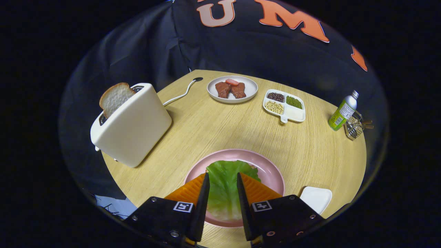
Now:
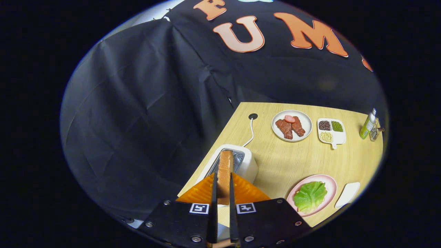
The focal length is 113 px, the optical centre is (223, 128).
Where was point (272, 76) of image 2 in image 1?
[234, 49]
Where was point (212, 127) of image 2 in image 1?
hidden
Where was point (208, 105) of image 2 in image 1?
[166, 72]
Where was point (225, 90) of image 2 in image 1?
[188, 60]
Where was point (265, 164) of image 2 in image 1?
[182, 121]
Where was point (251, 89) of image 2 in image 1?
[212, 61]
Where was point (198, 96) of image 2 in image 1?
[159, 62]
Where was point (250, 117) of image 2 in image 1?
[194, 79]
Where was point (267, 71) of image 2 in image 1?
[231, 43]
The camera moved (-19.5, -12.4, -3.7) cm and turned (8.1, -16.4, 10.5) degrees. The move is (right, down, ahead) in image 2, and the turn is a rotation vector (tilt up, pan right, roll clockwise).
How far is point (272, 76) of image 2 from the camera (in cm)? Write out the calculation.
Same point in image 1: (234, 49)
Lens distortion: too large to triangulate
Depth by eye ~ 64.6 cm
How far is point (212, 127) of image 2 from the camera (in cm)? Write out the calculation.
Same point in image 1: hidden, so can't triangulate
Depth by eye ~ 107.5 cm
